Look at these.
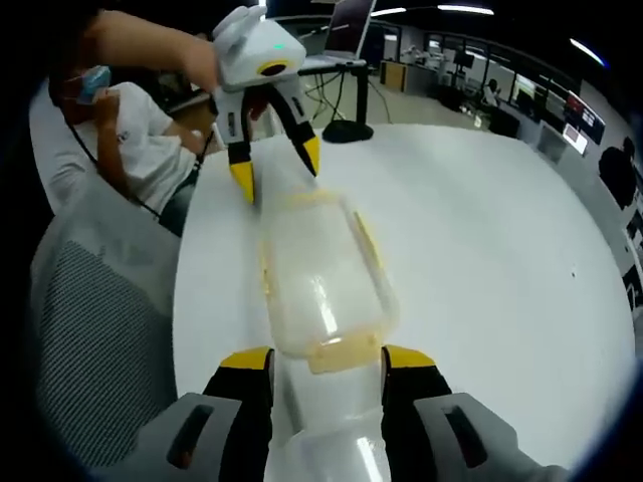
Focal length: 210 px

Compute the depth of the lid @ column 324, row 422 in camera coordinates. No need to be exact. approx. 0.13 meters
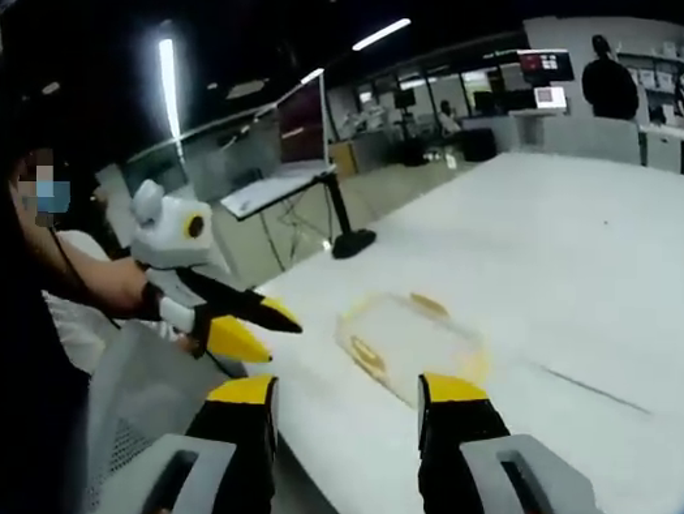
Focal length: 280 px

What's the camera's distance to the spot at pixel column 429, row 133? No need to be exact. approx. 4.72 meters
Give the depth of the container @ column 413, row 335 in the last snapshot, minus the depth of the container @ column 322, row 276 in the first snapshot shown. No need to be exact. 0.11 meters
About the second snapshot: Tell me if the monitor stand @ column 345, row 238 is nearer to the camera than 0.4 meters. no
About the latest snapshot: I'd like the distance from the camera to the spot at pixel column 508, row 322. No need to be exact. approx. 0.27 meters
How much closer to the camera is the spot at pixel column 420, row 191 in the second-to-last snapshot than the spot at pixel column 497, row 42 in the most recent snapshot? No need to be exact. 2.72 meters
